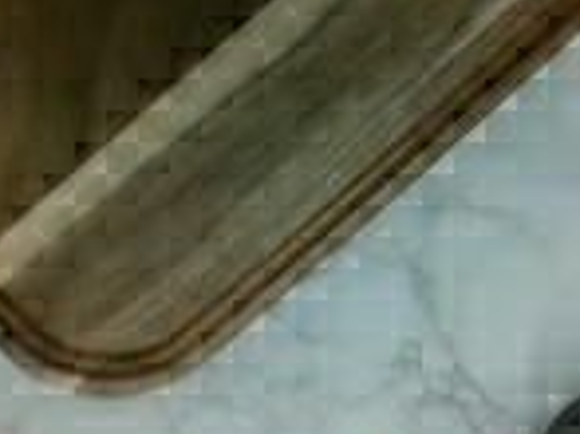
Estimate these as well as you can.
Q: Please tell me the depth of pixel x=80, y=286 as seen from the camera.
(1) 47 cm
(2) 25 cm
(3) 89 cm
(4) 165 cm
A: (1)
Q: Give me the depth of pixel x=250, y=211.
(1) 28 cm
(2) 48 cm
A: (2)
Q: what depth is pixel x=408, y=69 at
(1) 48 cm
(2) 92 cm
(3) 25 cm
A: (1)
Q: What's the camera's distance to pixel x=183, y=69?
(1) 25 cm
(2) 47 cm
(3) 13 cm
(4) 7 cm
A: (2)
Q: What is the depth value of pixel x=179, y=226?
(1) 77 cm
(2) 18 cm
(3) 29 cm
(4) 48 cm
A: (4)
Q: Camera-to-pixel x=554, y=191 range?
(1) 168 cm
(2) 91 cm
(3) 312 cm
(4) 49 cm
A: (4)
